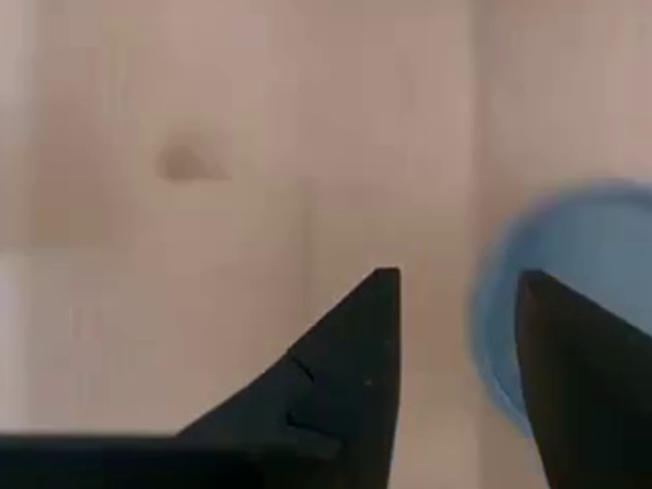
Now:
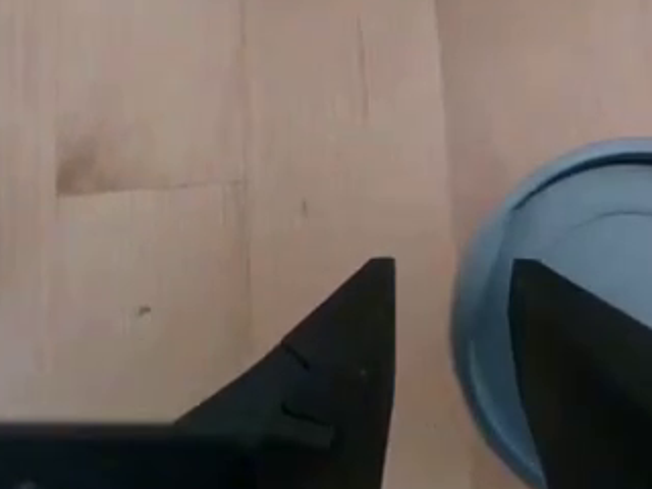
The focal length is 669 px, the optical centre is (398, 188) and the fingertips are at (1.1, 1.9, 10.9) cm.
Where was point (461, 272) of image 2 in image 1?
[478, 271]
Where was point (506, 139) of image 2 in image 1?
[521, 161]
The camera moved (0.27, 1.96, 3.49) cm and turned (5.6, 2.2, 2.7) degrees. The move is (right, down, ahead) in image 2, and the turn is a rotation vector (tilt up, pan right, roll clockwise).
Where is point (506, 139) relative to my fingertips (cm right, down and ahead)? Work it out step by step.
Same point in image 1: (521, 161)
Lens distortion: small
Without the rotation = (521, 161) rotated by (-5.6, -2.2, -2.7) degrees = (495, 221)
Parallax in y = 221 − 139 = 82 px
Pixels from centre = 221 − 188 = 33 px
Depth = (focal length × move down − pixels from centre × move ahead) / parallax = (669 × 1.96 − 33 × 3.49) / 82 = (1311.24 − 115.17) / 82 = 1196.07 / 82 = 14.6 cm
Right of the camera = (x − centre x) × depth / focal length = (506 − 398) × 14.6 / 669 = 2.4 cm
Down from the camera = (y − centre y) × depth / focal length = (139 − 188) × 14.6 / 669 = -1.1 cm
From the fingertips = (right, down, depth) − fingertips = (2.4, -1.1, 14.6) − (1.1, 1.9, 10.9) = (1.3, -3.0, 3.7) cm
Is that point where the fingertips would close? no
